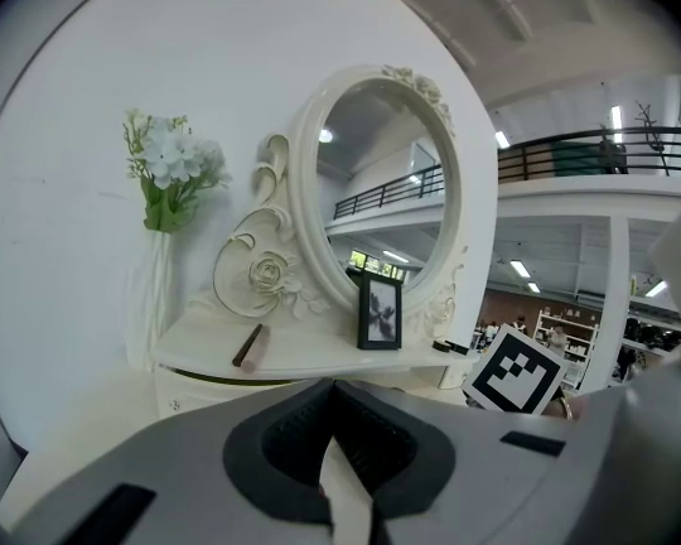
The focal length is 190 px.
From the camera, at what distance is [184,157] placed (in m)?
0.150

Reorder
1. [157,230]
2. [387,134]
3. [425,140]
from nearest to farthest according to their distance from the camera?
[157,230] < [387,134] < [425,140]

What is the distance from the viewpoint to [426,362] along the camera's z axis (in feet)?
1.164

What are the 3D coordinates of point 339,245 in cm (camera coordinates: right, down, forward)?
(-0.1, -5.6, 38.9)

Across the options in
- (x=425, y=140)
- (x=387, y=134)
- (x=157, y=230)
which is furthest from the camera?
(x=425, y=140)

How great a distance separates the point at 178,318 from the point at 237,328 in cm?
9.7

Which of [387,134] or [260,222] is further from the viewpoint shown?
[387,134]

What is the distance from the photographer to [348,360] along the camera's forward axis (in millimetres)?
274

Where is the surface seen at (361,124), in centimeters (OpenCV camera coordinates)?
(5.1, -34.2, 38.3)

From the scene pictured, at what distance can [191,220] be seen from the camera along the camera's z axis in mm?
234

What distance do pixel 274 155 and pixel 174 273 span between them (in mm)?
239

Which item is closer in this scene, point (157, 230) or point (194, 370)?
point (194, 370)

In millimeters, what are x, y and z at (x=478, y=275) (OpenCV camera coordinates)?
(558, 5, 684)

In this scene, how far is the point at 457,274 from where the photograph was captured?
1.811 ft

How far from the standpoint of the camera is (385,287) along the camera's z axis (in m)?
0.401

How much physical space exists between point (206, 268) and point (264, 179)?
16.6 cm

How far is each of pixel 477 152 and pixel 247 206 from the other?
85.5cm

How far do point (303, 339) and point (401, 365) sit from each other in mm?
184

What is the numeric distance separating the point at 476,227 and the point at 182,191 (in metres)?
0.819

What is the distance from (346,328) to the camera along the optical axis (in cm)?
38.4

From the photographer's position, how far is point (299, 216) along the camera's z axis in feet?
0.996

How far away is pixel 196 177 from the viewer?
175 millimetres

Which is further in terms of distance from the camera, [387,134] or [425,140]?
[425,140]
